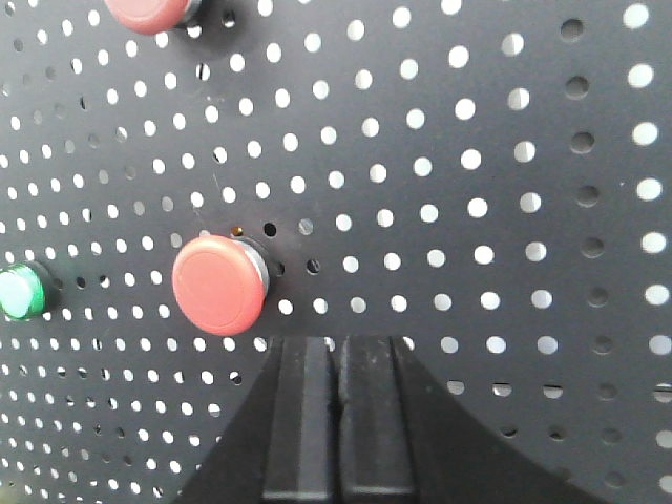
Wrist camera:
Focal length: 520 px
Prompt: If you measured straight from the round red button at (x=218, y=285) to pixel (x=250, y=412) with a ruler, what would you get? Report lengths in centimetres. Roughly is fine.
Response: 12 cm

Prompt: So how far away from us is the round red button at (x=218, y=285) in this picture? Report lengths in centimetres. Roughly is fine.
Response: 20 cm

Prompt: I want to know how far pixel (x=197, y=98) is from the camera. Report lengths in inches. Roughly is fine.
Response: 9 in

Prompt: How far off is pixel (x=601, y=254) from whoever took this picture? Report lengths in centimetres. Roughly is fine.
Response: 17 cm

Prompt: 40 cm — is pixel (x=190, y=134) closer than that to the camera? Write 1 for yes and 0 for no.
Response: 1

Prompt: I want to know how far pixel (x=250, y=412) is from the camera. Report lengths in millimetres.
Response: 85 mm

